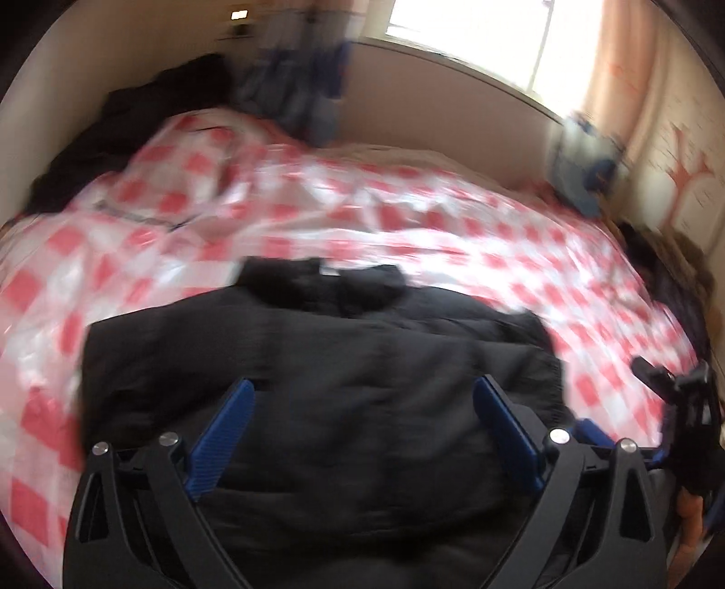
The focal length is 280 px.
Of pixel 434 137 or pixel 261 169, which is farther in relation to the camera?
pixel 434 137

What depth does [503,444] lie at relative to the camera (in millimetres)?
78

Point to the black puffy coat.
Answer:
[316,376]

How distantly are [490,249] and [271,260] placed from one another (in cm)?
46.5

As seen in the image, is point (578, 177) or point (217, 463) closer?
point (217, 463)

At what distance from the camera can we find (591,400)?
0.313 meters

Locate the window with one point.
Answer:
[457, 41]

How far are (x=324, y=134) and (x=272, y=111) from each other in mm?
181

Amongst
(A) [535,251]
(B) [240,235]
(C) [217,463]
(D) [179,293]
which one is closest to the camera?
(C) [217,463]

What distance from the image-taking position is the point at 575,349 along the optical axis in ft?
1.261

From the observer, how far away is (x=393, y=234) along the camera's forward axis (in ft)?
1.712

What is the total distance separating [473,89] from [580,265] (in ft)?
2.278

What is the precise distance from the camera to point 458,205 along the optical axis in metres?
0.644

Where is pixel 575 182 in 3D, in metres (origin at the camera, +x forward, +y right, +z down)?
(0.838, 0.893, -0.498)

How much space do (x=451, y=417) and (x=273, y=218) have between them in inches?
16.99

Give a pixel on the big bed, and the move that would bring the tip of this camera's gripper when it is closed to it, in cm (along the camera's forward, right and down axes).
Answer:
(453, 217), offset (47.5, 21.1, -22.9)

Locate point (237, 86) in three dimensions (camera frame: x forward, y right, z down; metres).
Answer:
(0.579, -0.370, -0.635)

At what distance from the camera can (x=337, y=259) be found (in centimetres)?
43.7

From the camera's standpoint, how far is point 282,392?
0.182m

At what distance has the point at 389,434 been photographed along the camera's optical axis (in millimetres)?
173
